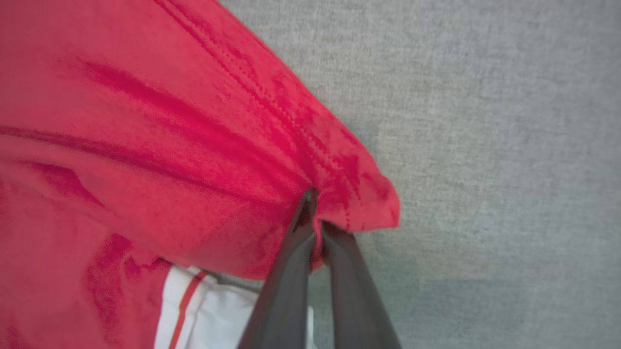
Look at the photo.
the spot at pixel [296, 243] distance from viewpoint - 7.4 cm.
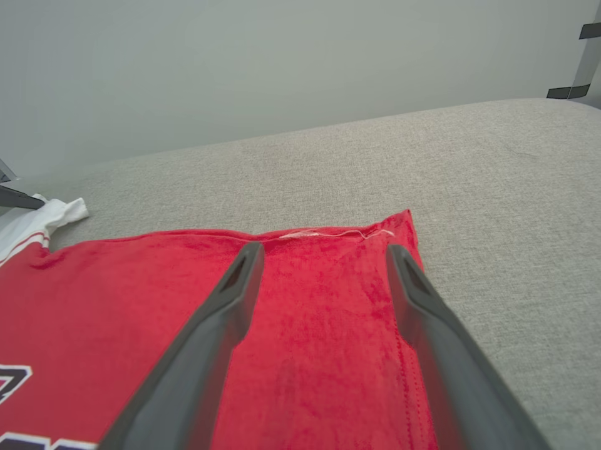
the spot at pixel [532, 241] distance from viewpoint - 18.2 cm.
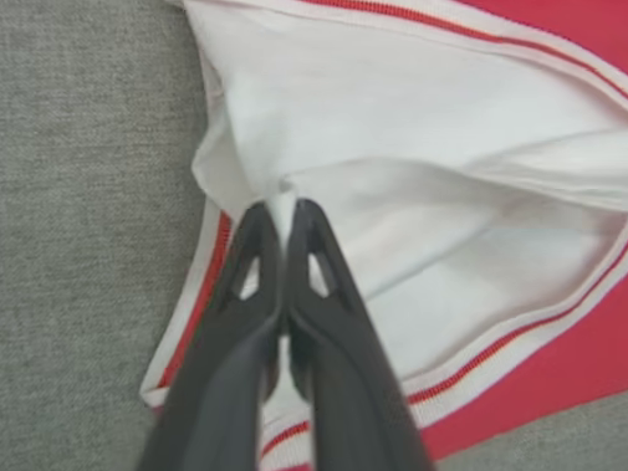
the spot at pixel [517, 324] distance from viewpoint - 19.2 cm.
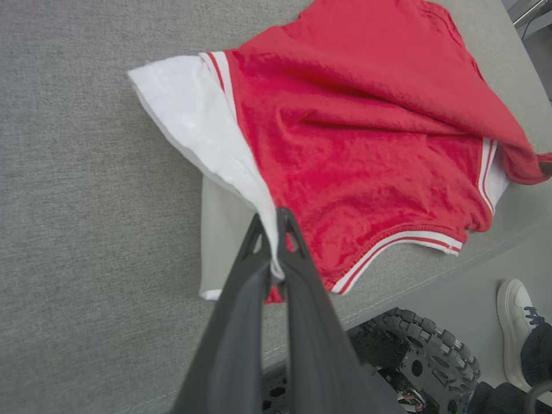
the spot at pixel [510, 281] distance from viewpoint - 92.9 cm.
